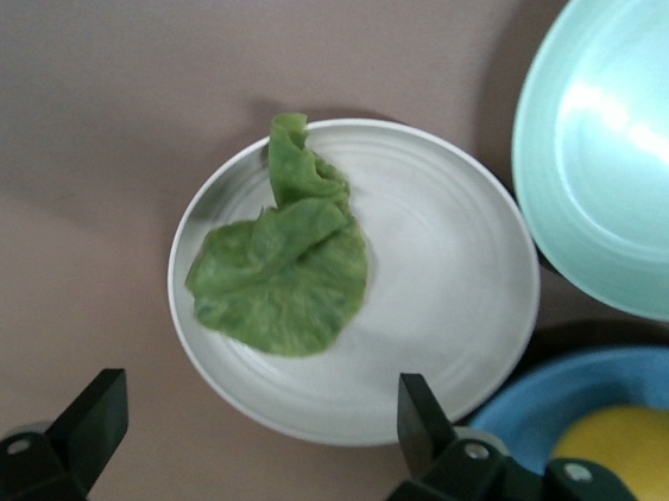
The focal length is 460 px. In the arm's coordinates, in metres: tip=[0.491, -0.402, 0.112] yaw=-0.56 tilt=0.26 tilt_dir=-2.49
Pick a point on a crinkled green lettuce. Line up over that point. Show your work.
Crinkled green lettuce: at (277, 280)
Where the gripper would land: (290, 273)
Offset right in the image ≈ -0.008 m
Offset up in the image ≈ -0.006 m
Image right, in the arm's axes = (cos(yaw), sin(yaw)) = (cos(-0.56), sin(-0.56)) = (0.847, -0.531)
Image up, in the arm's axes = (-sin(yaw), cos(yaw)) = (0.531, 0.847)
Move = offset right * image right + offset up * image up = -0.008 * (0.847, -0.531) + (-0.006) * (0.531, 0.847) = (-0.010, -0.001) m
Goal = tip + move = (0.491, -0.402) + (-0.010, -0.001) = (0.481, -0.403) m
Distance to move = sqrt((-0.010)^2 + (-0.001)^2) = 0.010 m
Lined up to begin with (within 0.02 m)? 0.010 < 0.02, so yes
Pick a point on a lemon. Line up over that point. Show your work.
Lemon: at (625, 438)
Where the gripper would land: (290, 273)
Offset right in the image ≈ 0.182 m
Offset up in the image ≈ -0.082 m
Image right, in the arm's axes = (cos(yaw), sin(yaw)) = (cos(-0.56), sin(-0.56)) = (0.847, -0.531)
Image up, in the arm's axes = (-sin(yaw), cos(yaw)) = (0.531, 0.847)
Move = offset right * image right + offset up * image up = 0.182 * (0.847, -0.531) + (-0.082) * (0.531, 0.847) = (0.111, -0.166) m
Goal = tip + move = (0.491, -0.402) + (0.111, -0.166) = (0.602, -0.568) m
Distance to move = sqrt(0.111^2 + (-0.166)^2) = 0.200 m
Lined up to begin with (within 0.02 m)? 0.200 >= 0.02, so no
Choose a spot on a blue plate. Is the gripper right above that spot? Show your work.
Blue plate: at (591, 133)
Where the gripper would land: (290, 273)
Offset right in the image ≈ 0.148 m
Offset up in the image ≈ 0.078 m
Image right, in the arm's axes = (cos(yaw), sin(yaw)) = (cos(-0.56), sin(-0.56)) = (0.847, -0.531)
Image up, in the arm's axes = (-sin(yaw), cos(yaw)) = (0.531, 0.847)
Move = offset right * image right + offset up * image up = 0.148 * (0.847, -0.531) + 0.078 * (0.531, 0.847) = (0.167, -0.013) m
Goal = tip + move = (0.491, -0.402) + (0.167, -0.013) = (0.658, -0.415) m
Distance to move = sqrt(0.167^2 + (-0.013)^2) = 0.168 m
Lined up (within 0.02 m)? 0.168 >= 0.02, so no
